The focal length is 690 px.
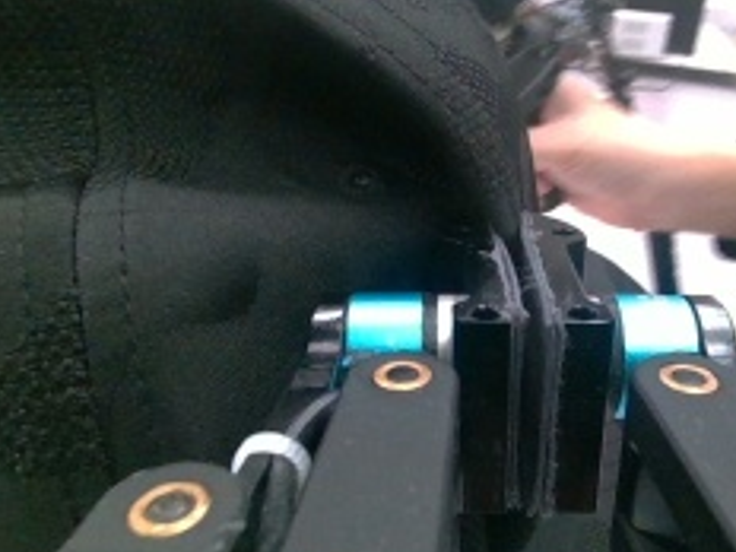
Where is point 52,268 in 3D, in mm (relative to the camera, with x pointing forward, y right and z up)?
(108, -46, 1)

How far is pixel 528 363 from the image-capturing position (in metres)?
0.091

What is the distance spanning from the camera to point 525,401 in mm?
92

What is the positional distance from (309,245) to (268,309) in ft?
0.042

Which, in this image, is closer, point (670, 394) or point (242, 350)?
point (670, 394)

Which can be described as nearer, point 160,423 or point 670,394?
point 670,394

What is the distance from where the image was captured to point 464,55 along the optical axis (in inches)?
4.49

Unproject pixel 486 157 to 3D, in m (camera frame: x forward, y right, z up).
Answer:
(0.103, 0.018, 0.018)

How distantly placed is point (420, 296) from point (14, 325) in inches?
2.43

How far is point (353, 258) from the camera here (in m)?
0.117

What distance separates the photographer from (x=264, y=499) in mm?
68

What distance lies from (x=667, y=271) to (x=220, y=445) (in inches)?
14.97

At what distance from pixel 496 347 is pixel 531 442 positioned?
17 mm

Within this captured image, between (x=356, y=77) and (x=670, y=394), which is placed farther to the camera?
(x=356, y=77)

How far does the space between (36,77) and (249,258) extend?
1.68 inches

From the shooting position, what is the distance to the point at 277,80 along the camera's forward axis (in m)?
0.109

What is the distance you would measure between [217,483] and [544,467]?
49 mm

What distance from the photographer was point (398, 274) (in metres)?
0.118

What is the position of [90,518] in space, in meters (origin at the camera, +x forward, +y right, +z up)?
(0.062, -0.023, -0.021)

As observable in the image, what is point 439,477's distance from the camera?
0.062 metres

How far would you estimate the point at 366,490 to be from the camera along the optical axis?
2.42 inches
